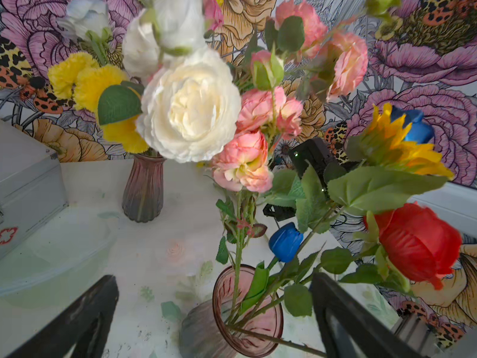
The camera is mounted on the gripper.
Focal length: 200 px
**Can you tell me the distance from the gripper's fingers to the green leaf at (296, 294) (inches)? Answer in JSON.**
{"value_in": 7}

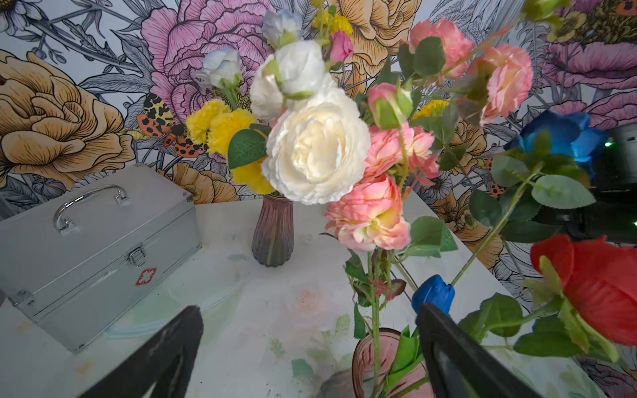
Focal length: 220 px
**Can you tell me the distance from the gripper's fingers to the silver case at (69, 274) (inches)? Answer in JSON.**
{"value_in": 15}

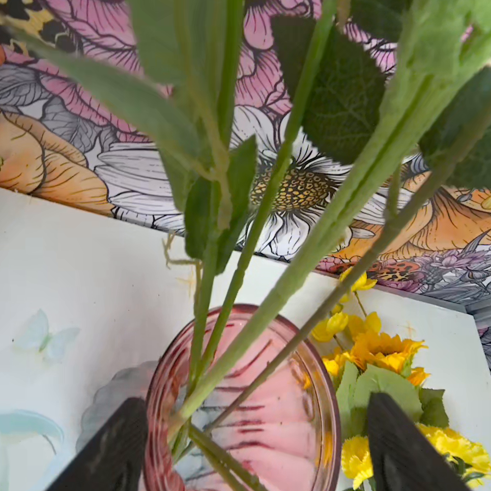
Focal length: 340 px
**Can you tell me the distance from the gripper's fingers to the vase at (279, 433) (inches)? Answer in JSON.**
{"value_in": 4}

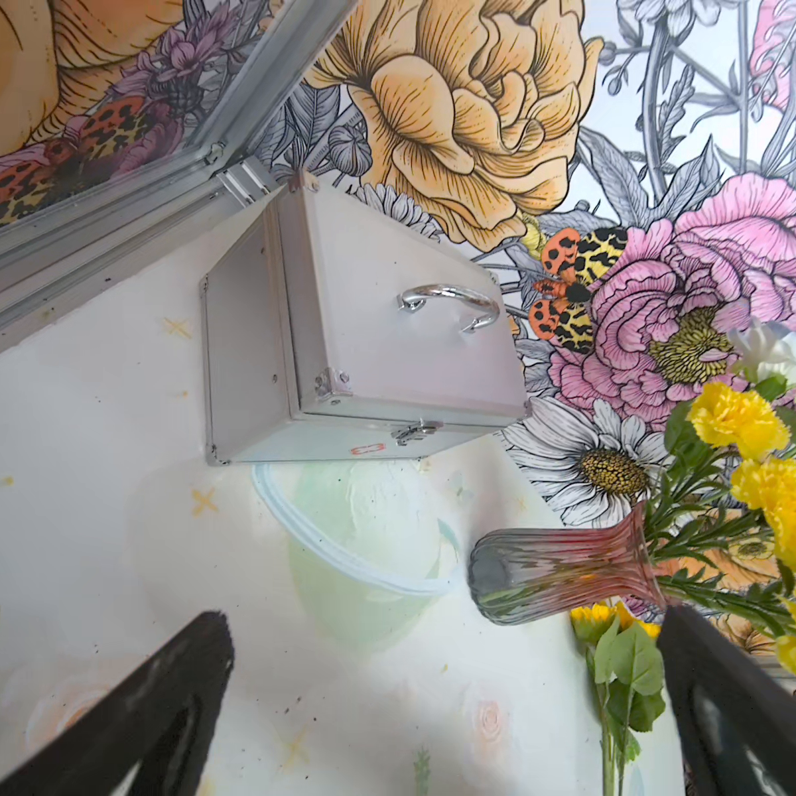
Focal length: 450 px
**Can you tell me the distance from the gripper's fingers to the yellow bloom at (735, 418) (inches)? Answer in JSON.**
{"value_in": 13}

